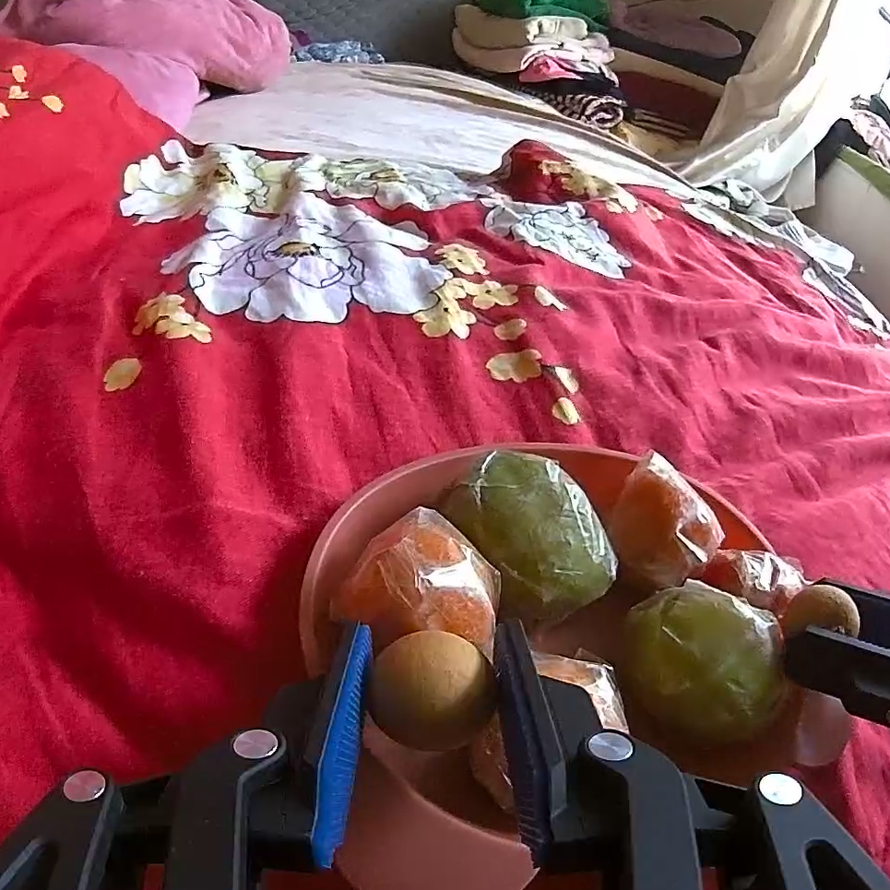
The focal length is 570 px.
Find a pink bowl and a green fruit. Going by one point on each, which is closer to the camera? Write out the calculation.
Pink bowl: at (427, 848), depth ~ 10.1 cm
Green fruit: at (519, 507), depth ~ 15.1 cm
Depths: 10.1 < 15.1
Answer: pink bowl
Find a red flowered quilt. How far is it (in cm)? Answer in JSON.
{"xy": [63, 373], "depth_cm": 18.5}
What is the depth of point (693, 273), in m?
0.371
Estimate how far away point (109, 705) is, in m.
0.123
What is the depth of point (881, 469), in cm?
24.3
